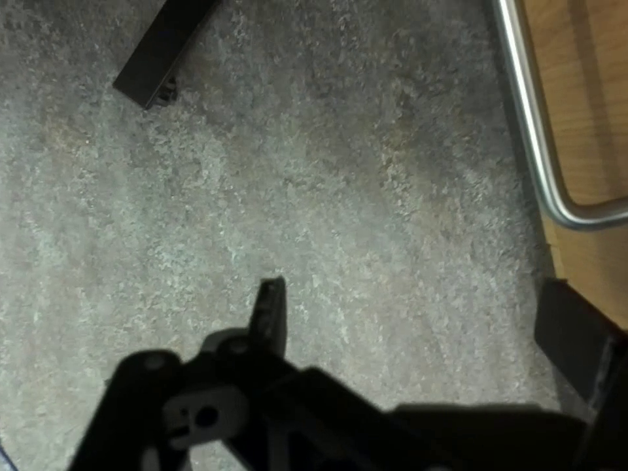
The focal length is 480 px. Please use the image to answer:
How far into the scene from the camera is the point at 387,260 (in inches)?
35.49

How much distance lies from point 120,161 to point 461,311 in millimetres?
704

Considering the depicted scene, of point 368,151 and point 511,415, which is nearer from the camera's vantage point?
point 511,415

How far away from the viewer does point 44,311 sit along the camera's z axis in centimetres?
95.1

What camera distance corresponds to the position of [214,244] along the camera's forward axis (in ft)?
3.012

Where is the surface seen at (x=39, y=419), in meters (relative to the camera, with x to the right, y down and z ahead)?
(-0.556, 0.374, 0.978)

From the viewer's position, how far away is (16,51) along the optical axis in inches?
35.18

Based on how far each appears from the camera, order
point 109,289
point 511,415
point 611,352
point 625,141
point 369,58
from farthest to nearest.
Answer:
point 109,289, point 369,58, point 625,141, point 611,352, point 511,415

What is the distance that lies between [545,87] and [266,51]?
478mm

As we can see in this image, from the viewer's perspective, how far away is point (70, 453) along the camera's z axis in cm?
98.4

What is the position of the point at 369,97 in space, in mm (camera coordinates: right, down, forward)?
(102, -251, 874)

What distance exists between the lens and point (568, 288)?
0.481ft

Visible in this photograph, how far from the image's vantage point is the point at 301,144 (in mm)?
889

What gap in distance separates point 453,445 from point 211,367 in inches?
2.25

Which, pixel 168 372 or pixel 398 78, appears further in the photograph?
pixel 398 78

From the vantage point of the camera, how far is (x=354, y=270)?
0.907 metres

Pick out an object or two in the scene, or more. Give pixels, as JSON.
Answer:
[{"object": "bar handle", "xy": [531, 110]}]

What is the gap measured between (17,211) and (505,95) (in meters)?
0.942
